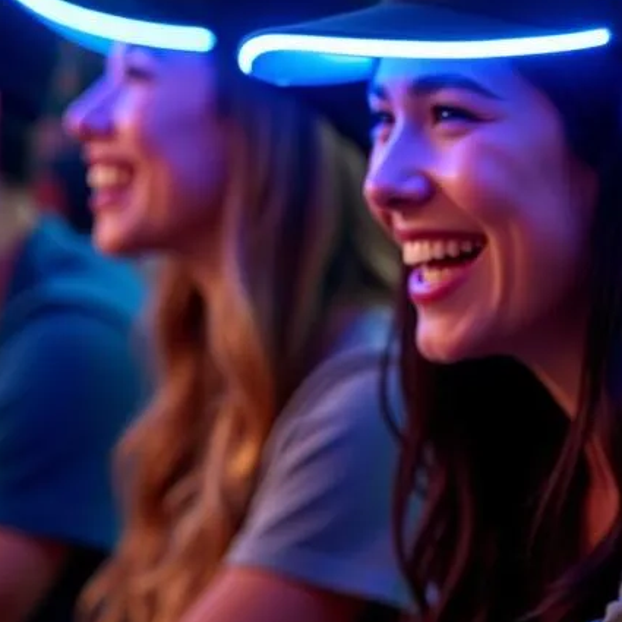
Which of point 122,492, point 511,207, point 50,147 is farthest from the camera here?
point 50,147

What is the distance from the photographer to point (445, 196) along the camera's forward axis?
2.09 m

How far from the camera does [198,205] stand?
2781 mm

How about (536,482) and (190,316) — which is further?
(190,316)

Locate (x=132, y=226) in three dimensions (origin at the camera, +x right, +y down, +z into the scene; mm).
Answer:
(-239, -114, 2797)

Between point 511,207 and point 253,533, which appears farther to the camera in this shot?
point 253,533

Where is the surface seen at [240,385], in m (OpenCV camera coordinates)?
(-0.09, 0.10, 2.71)

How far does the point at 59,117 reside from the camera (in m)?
4.25

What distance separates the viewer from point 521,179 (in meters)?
2.06

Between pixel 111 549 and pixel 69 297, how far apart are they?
0.42 meters

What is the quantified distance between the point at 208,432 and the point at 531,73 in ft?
3.21

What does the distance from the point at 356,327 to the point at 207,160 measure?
0.31m

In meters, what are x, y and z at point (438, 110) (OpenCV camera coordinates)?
(0.13, -0.21, 2.12)

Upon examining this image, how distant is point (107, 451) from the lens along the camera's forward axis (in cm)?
305

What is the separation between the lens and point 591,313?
79.9 inches

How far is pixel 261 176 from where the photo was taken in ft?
9.10

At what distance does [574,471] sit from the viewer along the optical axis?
2.09m

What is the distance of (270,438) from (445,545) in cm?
55

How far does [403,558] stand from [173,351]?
84 cm

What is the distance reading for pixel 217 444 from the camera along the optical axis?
2753mm

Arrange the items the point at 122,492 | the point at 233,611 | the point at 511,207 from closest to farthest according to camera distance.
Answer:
the point at 511,207
the point at 233,611
the point at 122,492

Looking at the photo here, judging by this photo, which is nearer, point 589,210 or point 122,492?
point 589,210

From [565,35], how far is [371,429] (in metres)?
0.68
